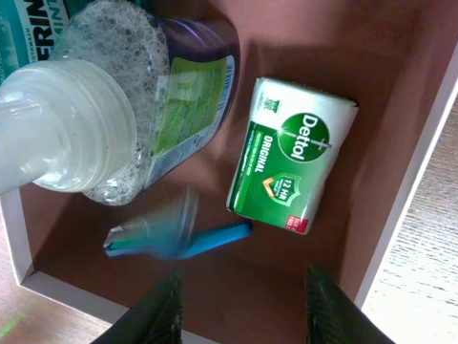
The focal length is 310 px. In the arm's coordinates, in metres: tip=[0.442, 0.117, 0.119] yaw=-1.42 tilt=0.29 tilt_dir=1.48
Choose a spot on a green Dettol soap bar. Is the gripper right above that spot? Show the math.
Green Dettol soap bar: pixel (301, 118)
Going straight down, the gripper lands at: (282, 174)
Offset right in the picture ≈ 0.008 m
Offset up in the picture ≈ 0.033 m
Picture right, in the arm's axes = (cos(yaw), sin(yaw)) = (cos(-1.42), sin(-1.42)) = (0.150, -0.989)
Picture up, in the arm's axes = (-sin(yaw), cos(yaw)) = (0.989, 0.150)
Move = offset right × picture right + offset up × picture up = 0.008 × (0.150, -0.989) + 0.033 × (0.989, 0.150) = (0.034, -0.003) m
New position = tip + move = (0.442, 0.117) + (0.034, -0.003) = (0.476, 0.114) m
Distance to move = √(0.034² + (-0.003)²) = 0.034 m
Lined up (within 0.02 m)? 0.034 ≥ 0.02, so no
